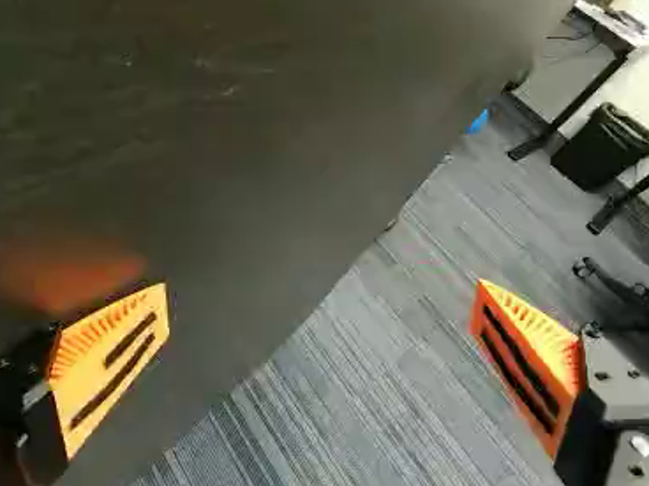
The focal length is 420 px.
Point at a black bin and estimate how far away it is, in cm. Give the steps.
Pixel: (612, 139)
Edge pixels: (580, 128), (624, 169)
Span in the image = sqrt((624 - 580)^2 + (169 - 128)^2) = 60 px
Actual span: about 32.2 cm
Distance from the camera = focal length * actual span / span in the image = 420 * 32.2 / 60 = 225.4 cm
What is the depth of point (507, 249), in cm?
172.9
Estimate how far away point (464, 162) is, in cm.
208.5
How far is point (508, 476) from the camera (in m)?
1.058
